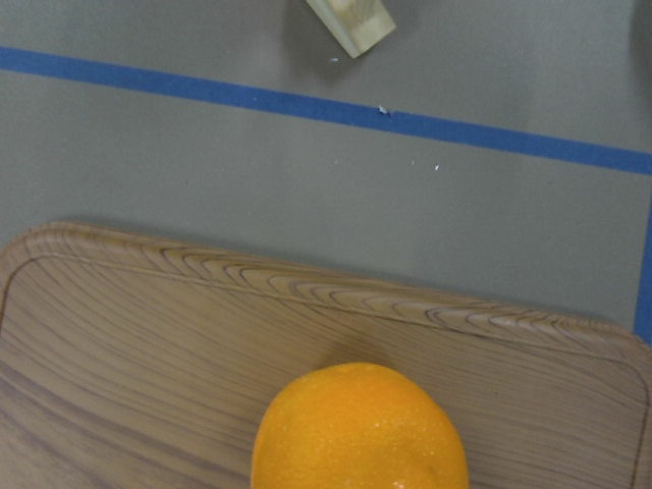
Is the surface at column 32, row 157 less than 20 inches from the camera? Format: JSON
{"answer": true}

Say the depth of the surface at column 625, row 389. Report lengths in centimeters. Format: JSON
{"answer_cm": 20.7}

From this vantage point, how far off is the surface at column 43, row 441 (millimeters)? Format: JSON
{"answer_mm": 196}

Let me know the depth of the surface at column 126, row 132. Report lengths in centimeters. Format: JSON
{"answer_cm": 21.2}

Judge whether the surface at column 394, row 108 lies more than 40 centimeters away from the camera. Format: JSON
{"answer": false}

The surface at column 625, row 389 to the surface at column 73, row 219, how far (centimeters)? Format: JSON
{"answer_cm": 25.6}

